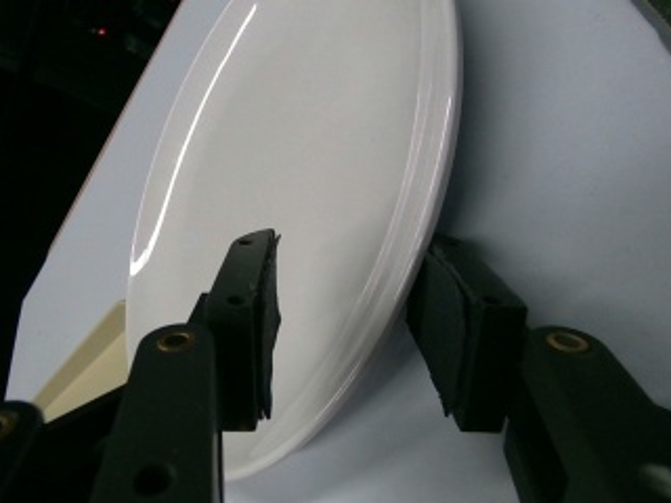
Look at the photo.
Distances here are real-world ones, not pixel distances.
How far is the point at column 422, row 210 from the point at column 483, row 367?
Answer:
3 centimetres
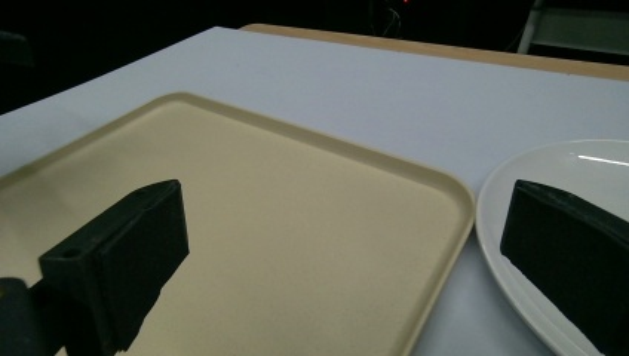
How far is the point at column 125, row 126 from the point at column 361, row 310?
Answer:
34 centimetres
